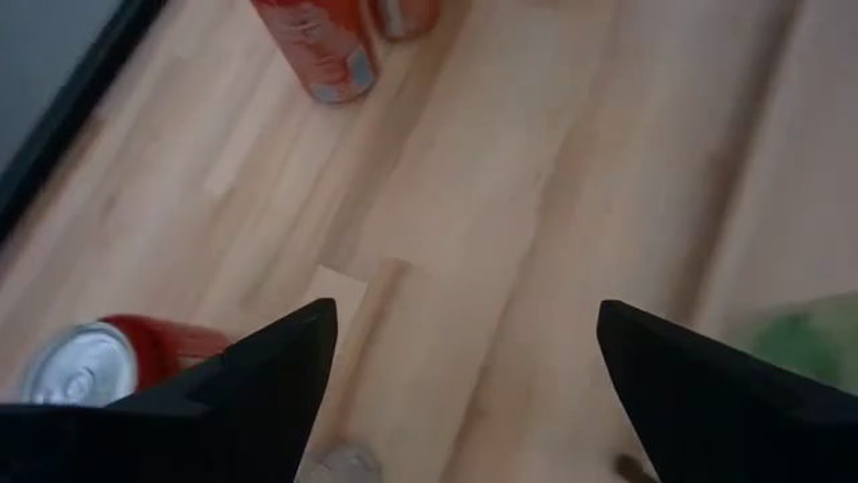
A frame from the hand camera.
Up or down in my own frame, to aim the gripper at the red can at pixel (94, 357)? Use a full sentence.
In the gripper's own frame, pointing straight at the red can at pixel (94, 357) requires the gripper to move down.
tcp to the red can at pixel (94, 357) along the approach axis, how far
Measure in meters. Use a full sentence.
For the fingertips to be even with the red can at pixel (94, 357), the arm must advance 0.059 meters.
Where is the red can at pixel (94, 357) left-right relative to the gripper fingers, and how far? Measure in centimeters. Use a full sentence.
Measured left/right from the fingertips, the red can at pixel (94, 357) sits 15.4 centimeters to the left.
